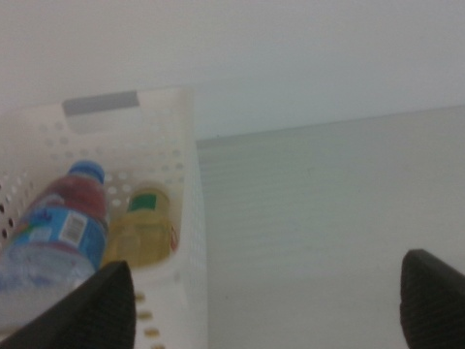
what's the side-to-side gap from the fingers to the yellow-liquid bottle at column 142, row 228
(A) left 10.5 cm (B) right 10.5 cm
A
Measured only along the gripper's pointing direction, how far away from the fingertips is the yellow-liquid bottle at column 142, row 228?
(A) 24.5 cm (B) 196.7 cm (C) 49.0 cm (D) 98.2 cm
A
